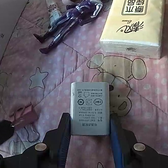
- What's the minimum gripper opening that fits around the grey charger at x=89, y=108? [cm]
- 2.9 cm
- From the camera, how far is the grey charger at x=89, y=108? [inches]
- 4.5 in
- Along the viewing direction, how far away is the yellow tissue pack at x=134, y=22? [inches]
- 4.7 in
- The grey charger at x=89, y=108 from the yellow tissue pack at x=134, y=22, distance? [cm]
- 7.7 cm
